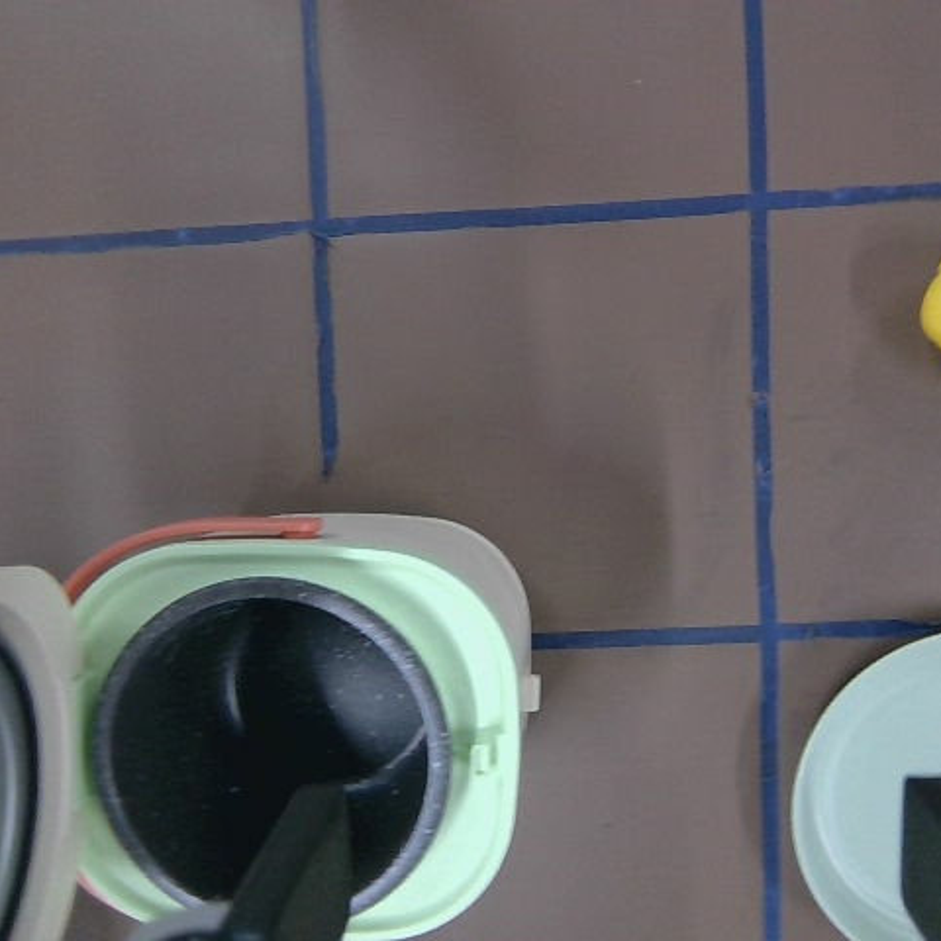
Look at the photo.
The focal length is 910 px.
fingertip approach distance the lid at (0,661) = 0.176 m.
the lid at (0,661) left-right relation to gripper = Left.
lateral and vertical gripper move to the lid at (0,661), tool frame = 0.218 m left and 0.029 m down.
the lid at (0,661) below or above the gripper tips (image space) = Above.
